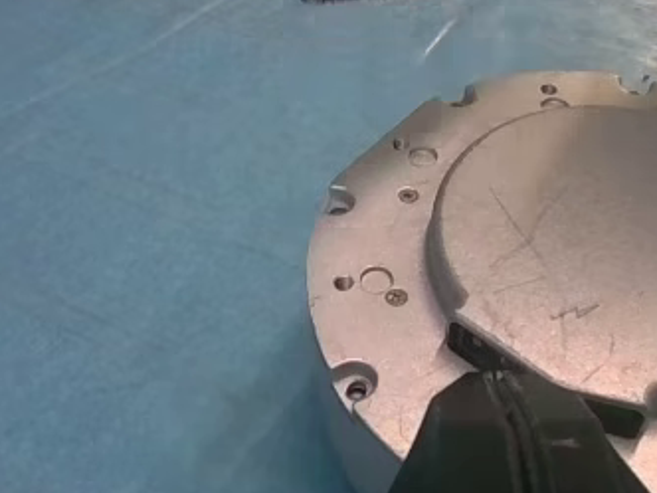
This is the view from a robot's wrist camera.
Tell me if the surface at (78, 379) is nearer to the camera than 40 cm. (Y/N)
Y
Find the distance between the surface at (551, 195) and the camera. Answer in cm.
Somewhere near 11.6 cm.
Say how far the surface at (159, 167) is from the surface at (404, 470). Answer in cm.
~13.9 cm
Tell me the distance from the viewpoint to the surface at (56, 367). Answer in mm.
The depth is 156 mm.
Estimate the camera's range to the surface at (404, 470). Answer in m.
I'd estimate 0.077 m.
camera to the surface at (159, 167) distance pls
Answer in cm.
It's about 20.0 cm away.
